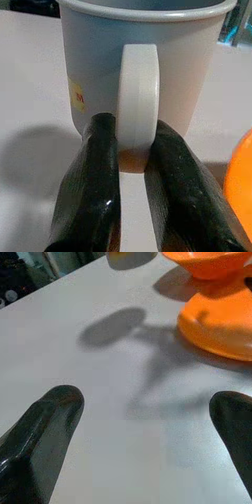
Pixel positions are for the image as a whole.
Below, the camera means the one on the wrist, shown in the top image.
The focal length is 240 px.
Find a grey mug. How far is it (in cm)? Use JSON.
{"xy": [144, 46], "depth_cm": 9.4}
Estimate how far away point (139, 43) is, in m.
0.098
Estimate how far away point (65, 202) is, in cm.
6.1
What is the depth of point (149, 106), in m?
0.072
